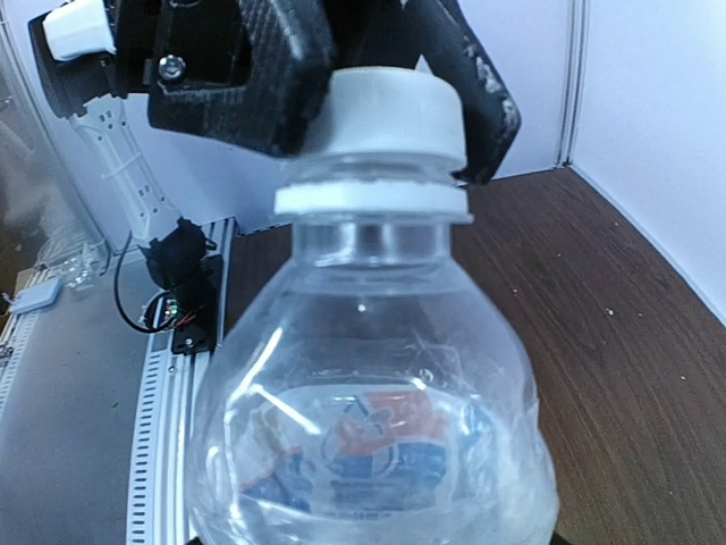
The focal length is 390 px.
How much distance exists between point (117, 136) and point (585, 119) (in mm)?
808

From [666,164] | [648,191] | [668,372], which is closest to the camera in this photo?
[668,372]

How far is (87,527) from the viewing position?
30.4 cm

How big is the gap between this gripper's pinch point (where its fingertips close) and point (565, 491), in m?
0.336

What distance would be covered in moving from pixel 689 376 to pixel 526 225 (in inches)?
13.90

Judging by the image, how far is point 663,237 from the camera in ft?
1.737

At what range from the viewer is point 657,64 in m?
0.432

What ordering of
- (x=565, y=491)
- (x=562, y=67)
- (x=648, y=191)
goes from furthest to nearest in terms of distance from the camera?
1. (x=562, y=67)
2. (x=648, y=191)
3. (x=565, y=491)

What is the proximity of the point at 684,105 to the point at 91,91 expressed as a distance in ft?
2.596

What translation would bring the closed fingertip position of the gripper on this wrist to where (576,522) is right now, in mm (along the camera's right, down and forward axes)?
(201, 191, 189)

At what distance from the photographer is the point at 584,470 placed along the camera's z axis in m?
0.318

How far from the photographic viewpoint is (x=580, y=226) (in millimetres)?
584

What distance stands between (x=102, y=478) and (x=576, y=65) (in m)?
1.033

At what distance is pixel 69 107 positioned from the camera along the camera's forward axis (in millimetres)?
305

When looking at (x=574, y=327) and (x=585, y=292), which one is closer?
(x=574, y=327)

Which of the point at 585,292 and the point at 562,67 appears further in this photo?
the point at 562,67

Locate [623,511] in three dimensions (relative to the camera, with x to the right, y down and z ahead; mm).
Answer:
(256, 242, 275)

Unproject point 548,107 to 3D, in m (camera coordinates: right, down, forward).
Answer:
(0.369, -0.334, 0.684)

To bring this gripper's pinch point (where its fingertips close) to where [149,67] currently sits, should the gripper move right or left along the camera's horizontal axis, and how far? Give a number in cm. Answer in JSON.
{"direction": "left", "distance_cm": 6.6}

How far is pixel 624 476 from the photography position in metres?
0.300

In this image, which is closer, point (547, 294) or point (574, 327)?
point (574, 327)

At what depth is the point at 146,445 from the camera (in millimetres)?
390

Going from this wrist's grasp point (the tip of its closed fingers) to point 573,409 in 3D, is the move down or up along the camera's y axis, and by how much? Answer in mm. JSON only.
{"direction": "down", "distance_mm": 101}

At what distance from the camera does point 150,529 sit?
0.312m

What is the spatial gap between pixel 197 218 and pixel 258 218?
122 mm

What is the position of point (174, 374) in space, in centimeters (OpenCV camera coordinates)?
(-26.5, 14.1, 46.7)

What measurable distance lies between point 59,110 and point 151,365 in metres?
0.359
